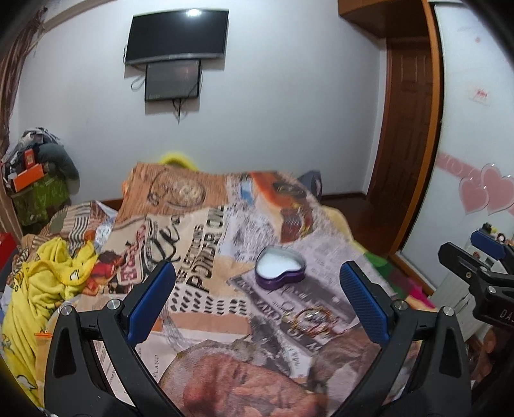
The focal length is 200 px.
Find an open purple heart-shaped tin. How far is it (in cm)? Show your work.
Pixel: (279, 267)
Edge pixels: (254, 266), (305, 273)
Size in the image = √((305 − 254)² + (273 − 266)²) = 51 px
Physical size ≈ 9.9 cm
Distance from the camera = focal length × physical size ÷ size in the image = 200 × 9.9 ÷ 51 = 38.8 cm
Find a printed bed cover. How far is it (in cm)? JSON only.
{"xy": [209, 244], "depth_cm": 42.9}
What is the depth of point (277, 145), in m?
1.580
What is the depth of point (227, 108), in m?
1.322
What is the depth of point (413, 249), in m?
1.002
